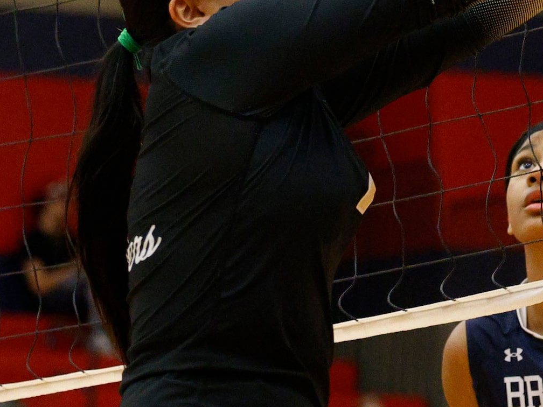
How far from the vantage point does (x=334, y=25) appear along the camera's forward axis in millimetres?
4975

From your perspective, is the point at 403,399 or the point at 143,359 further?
the point at 403,399

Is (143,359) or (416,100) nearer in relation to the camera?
(143,359)

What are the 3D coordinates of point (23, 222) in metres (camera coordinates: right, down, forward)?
(-1.83, 0.14, 25.47)

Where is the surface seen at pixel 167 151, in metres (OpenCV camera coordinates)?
(-0.16, -0.08, 5.19)

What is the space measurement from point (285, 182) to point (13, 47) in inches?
869

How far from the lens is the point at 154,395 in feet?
16.4

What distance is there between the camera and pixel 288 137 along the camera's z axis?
5130mm

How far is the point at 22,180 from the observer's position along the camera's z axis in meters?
16.3

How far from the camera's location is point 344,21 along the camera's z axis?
4975 millimetres

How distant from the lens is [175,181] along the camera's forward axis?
5.14 m

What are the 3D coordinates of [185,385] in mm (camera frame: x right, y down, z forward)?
(-124, 261, 4956)

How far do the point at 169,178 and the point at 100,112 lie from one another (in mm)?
708

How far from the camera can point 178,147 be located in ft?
16.9

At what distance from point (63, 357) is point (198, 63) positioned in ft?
65.7

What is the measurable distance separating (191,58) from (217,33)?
78 mm

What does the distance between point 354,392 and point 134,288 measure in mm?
21965

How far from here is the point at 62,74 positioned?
2762cm

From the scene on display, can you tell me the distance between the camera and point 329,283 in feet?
17.4

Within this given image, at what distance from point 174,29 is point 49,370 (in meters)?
19.0
